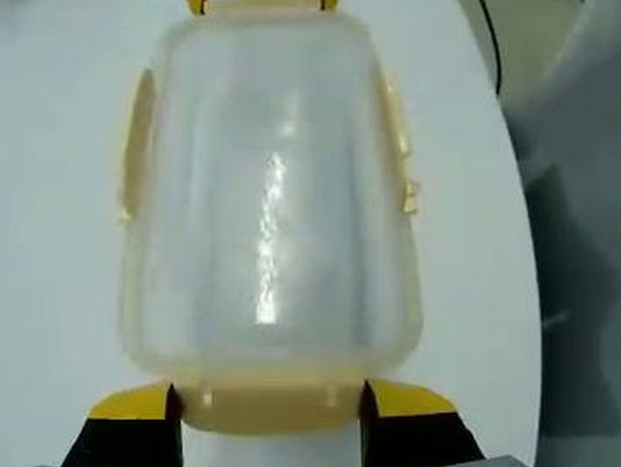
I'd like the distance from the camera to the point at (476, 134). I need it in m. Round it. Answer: 0.30 m
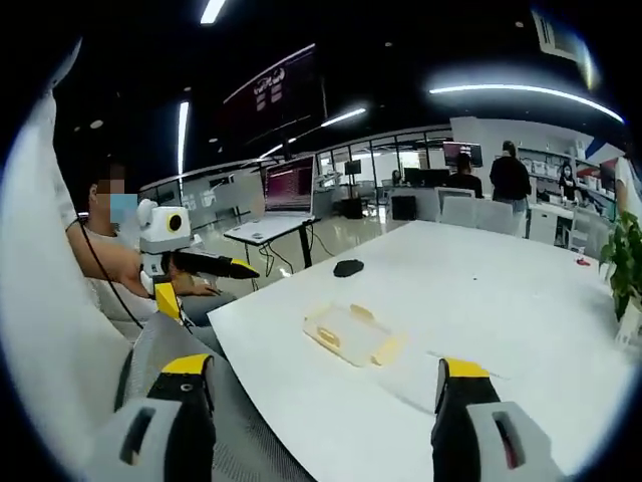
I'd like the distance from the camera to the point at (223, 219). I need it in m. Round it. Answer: 4.72 m
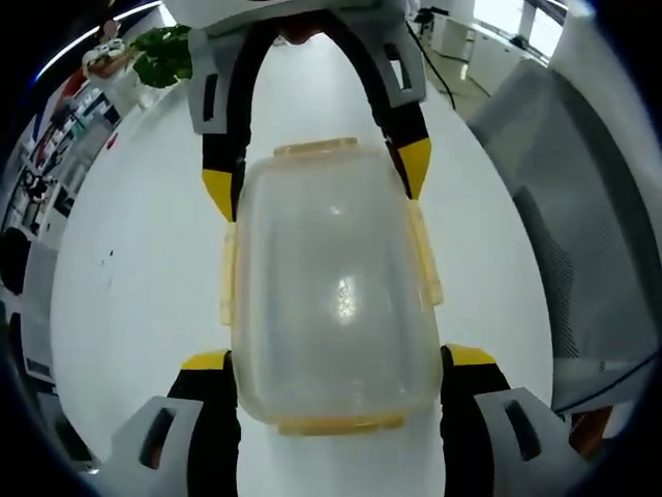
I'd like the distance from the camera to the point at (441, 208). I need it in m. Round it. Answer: 0.20 m
